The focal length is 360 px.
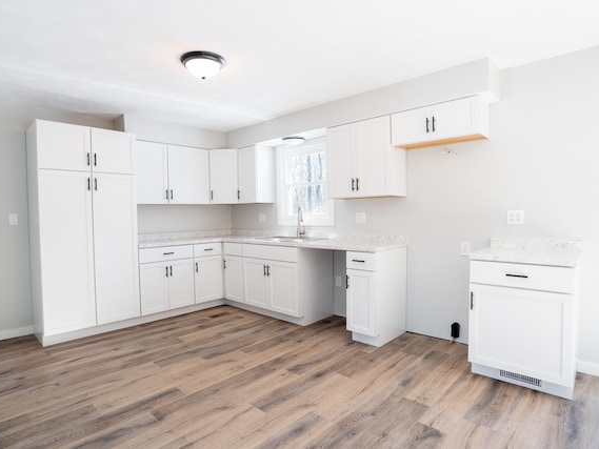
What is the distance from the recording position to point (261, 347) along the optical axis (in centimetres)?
320

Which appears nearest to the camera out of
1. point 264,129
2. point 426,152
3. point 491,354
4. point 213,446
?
point 213,446

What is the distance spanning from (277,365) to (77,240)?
2232 mm

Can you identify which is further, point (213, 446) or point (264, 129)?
point (264, 129)

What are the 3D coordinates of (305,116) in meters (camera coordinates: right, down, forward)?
(0.07, -1.18, 3.97)

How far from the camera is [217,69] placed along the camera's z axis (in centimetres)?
270

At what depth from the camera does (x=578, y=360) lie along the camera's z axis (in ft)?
8.79

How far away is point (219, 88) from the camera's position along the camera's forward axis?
334 cm

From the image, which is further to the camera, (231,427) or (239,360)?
(239,360)

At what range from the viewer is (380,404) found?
2.25 m

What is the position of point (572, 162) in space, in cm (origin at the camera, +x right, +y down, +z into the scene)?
(195, -45, 268)

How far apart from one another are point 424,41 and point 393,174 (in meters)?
1.15

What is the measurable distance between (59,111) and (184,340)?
2.73 meters

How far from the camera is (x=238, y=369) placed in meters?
2.75

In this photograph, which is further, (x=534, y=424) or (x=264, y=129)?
(x=264, y=129)

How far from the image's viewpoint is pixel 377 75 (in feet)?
10.1

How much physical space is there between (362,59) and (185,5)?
1344 millimetres

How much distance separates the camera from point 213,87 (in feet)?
10.8

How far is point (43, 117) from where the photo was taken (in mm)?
3691

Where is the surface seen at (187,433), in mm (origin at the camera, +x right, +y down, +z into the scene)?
(-602, 1128, 1946)

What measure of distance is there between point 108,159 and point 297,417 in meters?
2.99

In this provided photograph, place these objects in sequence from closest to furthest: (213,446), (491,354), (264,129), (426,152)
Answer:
(213,446) < (491,354) < (426,152) < (264,129)

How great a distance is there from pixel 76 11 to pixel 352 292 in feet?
9.23
